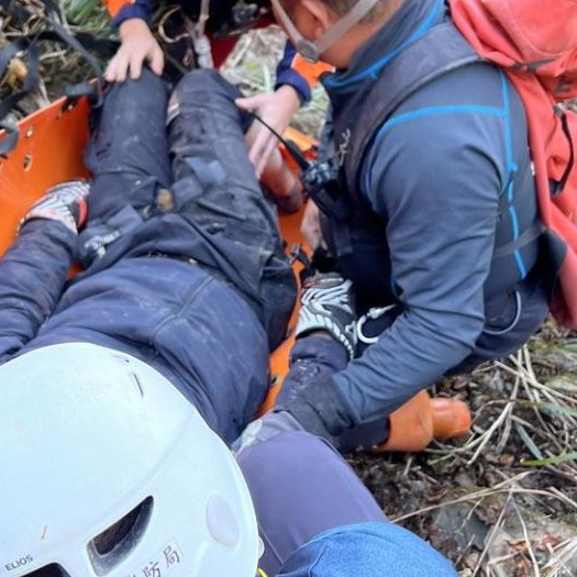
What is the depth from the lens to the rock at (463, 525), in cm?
233.0
